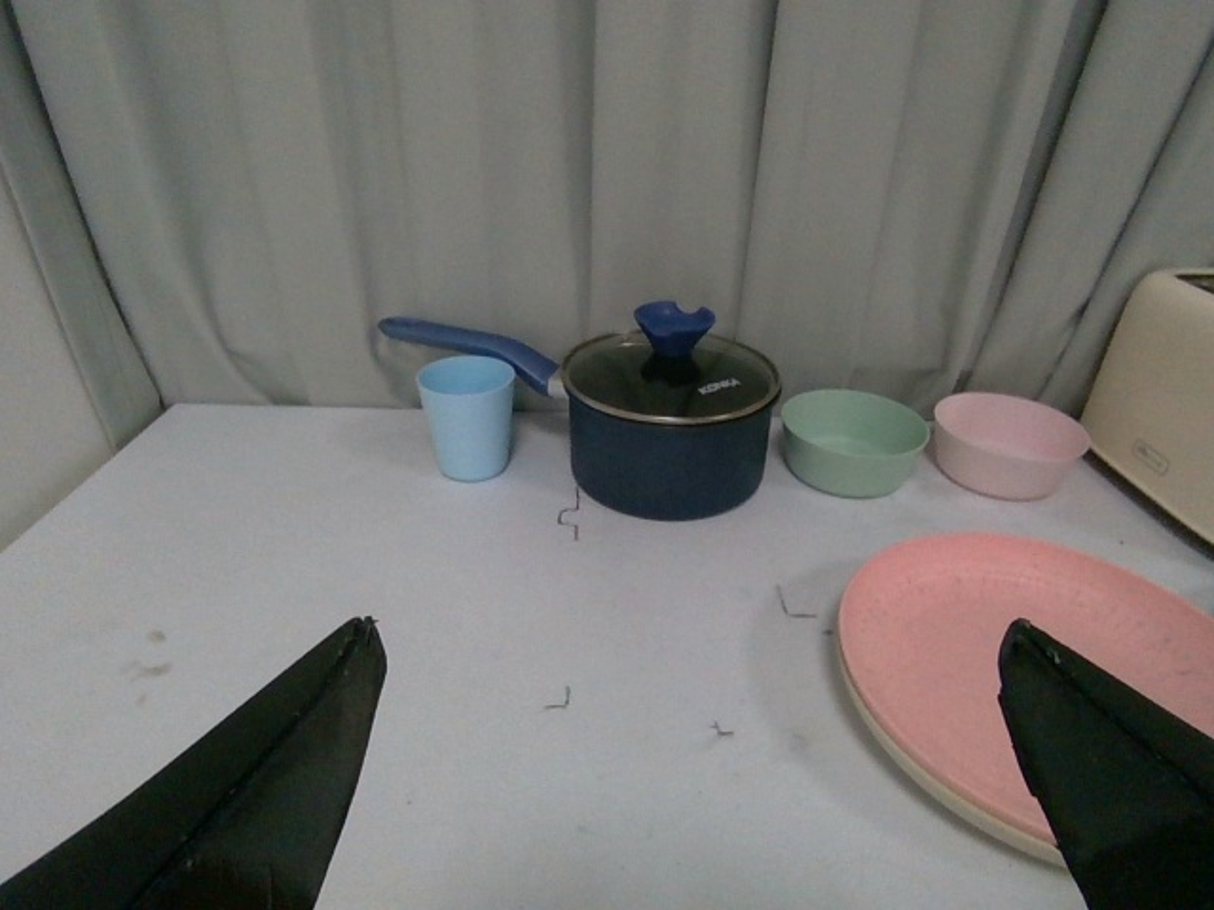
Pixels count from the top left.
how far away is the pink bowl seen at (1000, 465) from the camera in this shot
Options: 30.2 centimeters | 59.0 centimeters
59.0 centimeters
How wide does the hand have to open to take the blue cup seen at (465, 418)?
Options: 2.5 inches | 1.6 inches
2.5 inches
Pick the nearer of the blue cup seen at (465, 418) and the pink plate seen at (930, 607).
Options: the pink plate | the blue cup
the pink plate
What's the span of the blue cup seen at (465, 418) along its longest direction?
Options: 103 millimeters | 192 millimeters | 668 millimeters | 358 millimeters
103 millimeters
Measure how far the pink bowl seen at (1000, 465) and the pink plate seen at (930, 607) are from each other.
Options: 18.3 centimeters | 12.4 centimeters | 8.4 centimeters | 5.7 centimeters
18.3 centimeters
